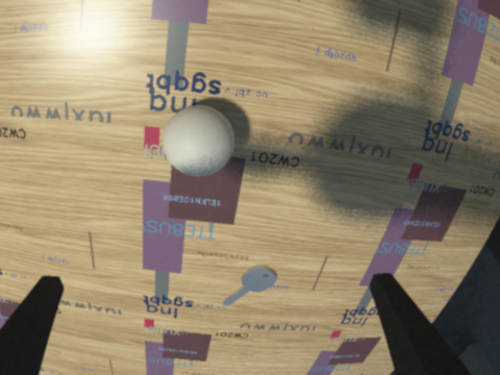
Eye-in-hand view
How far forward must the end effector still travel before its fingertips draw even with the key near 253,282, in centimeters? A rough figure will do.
11 cm.
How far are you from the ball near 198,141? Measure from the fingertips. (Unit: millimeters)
84 mm.
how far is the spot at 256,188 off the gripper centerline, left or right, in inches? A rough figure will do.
Right by 1 in.
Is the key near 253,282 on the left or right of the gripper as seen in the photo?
Right.
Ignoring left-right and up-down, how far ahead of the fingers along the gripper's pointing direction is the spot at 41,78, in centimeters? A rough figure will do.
12 cm.
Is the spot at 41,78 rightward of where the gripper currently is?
No.
